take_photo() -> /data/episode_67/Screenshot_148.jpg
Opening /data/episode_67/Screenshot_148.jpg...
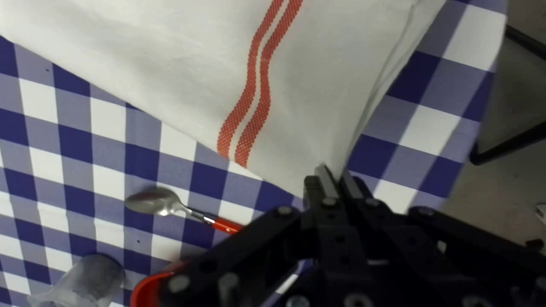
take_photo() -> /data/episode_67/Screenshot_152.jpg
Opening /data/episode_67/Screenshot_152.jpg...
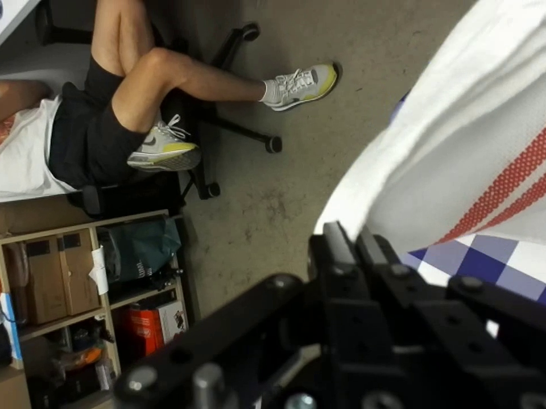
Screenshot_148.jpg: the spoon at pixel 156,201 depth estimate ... 38.3 cm
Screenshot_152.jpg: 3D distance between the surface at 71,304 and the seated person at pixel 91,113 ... 78.2 cm
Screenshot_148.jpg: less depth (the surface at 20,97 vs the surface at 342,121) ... the surface at 342,121
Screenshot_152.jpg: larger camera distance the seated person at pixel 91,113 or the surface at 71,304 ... the surface at 71,304
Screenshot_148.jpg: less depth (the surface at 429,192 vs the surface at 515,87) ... the surface at 429,192
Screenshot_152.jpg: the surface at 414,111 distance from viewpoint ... 15.3 cm
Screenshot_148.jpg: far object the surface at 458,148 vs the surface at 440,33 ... the surface at 458,148
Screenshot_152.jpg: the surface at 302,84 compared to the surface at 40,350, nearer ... the surface at 302,84
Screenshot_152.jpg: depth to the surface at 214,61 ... 161.6 cm
